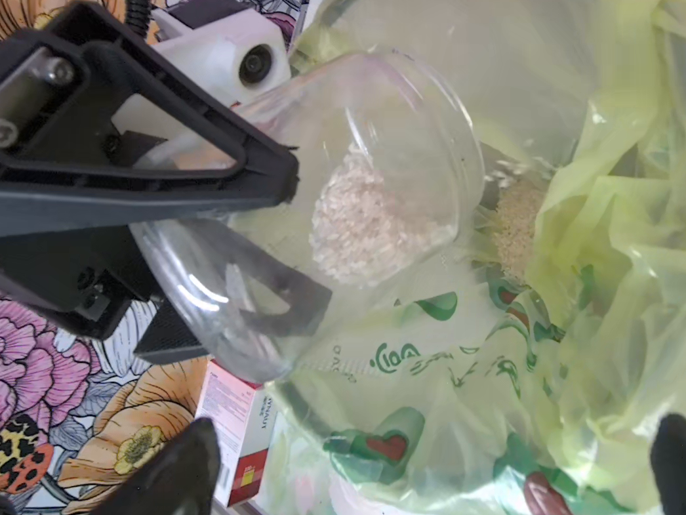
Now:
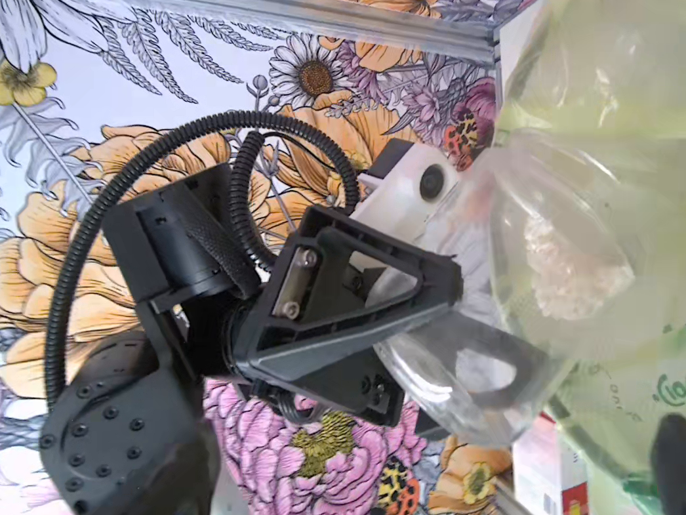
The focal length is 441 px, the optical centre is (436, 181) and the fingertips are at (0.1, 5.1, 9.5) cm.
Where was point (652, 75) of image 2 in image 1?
[457, 61]
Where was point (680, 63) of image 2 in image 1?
[481, 62]
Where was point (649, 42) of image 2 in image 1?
[466, 30]
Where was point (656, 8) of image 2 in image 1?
out of view
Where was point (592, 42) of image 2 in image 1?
[418, 4]
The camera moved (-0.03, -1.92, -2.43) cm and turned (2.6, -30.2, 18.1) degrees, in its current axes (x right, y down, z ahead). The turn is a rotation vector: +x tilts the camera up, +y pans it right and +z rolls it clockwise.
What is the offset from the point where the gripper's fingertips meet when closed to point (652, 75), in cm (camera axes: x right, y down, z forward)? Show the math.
In image 1: (457, 61)
Lens distortion: small
Without the rotation = (457, 61) rotated by (-2.6, 30.2, -18.1) degrees = (669, 24)
Parallax in y = 24 - 75 = -51 px
Pixels from centre = 24 - 181 = -157 px
Depth = (focal length × move down - pixels from centre × move ahead) / parallax = (441 × (-1.92) - (-157) × (-2.43)) / (-51) = (-846.72 - 381.51) / (-51) = -1228.23 / (-51) = 24.1 cm
Right of the camera ≈ 11.8 cm
Down from the camera ≈ -5.5 cm
From the fingertips = (right, down, depth) - fingertips = (11.8, -5.5, 24.1) - (0.1, 5.1, 9.5) = (11.7, -10.6, 14.6) cm
Would closing now pinch that exact spot? no
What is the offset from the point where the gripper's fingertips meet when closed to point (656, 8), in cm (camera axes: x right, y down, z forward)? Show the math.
In image 1: out of view, so can't triangulate
Estimated depth ≈ 20.7 cm
Right of the camera ≈ 10.3 cm
Down from the camera ≈ -7.6 cm
From the fingertips = (right, down, depth) - fingertips = (10.3, -7.6, 20.7) - (0.1, 5.1, 9.5) = (10.2, -12.7, 11.2) cm
Would closing now pinch that exact spot? no
